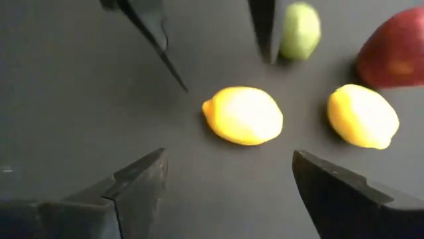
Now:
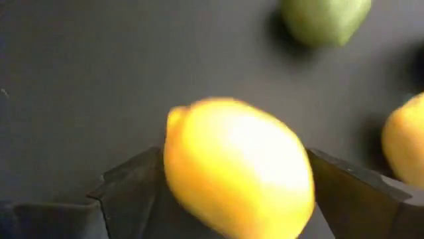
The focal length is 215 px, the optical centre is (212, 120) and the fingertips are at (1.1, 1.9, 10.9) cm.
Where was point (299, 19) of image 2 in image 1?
[284, 46]
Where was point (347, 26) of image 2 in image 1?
[308, 49]
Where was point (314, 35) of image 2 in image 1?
[292, 54]
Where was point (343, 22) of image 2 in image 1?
[306, 46]
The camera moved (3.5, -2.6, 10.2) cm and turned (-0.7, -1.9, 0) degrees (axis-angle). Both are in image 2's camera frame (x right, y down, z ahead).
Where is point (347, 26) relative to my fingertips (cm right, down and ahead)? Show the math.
In image 1: (308, 49)
Lens distortion: small
Corrected for the turn = (308, 49) rotated by (0.7, 1.9, 0) degrees = (317, 45)
Disparity in x = 317 - 347 = -30 px
Pixels from centre = 317 - 212 = 105 px
Depth = (focal length * move right - pixels from centre * move ahead) / disparity = (215 * 3.5 - 105 * 10.2) / (-30) = (752.5 - 1071) / (-30) = -318.5 / (-30) = 10.6 cm
Right of the camera = (x - centre x) * depth / focal length = (347 - 212) * 10.6 / 215 = 6.7 cm
Down from the camera = (y - centre y) * depth / focal length = (26 - 120) * 10.6 / 215 = -4.6 cm
Offset = (right, down, depth) - fingertips = (6.7, -4.6, 10.6) - (1.1, 1.9, 10.9) = (5.6, -6.5, -0.3) cm
If I closed now, would that point be between the fingertips? no
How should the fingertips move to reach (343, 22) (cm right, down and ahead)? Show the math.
In image 1: (306, 46)
Lens distortion: small
Corrected for the turn = (306, 46) rotated by (0.7, 1.9, 0) degrees = (315, 42)
Disparity in x = 315 - 343 = -28 px
Pixels from centre = 315 - 212 = 103 px
Depth = (focal length * move right - pixels from centre * move ahead) / disparity = (215 * 3.5 - 103 * 10.2) / (-28) = (752.5 - 1050.6) / (-28) = -298.1 / (-28) = 10.6 cm
Right of the camera = (x - centre x) * depth / focal length = (343 - 212) * 10.6 / 215 = 6.5 cm
Down from the camera = (y - centre y) * depth / focal length = (22 - 120) * 10.6 / 215 = -4.8 cm
Offset = (right, down, depth) - fingertips = (6.5, -4.8, 10.6) - (1.1, 1.9, 10.9) = (5.4, -6.7, -0.3) cm
If I closed now, would that point be between the fingertips? no
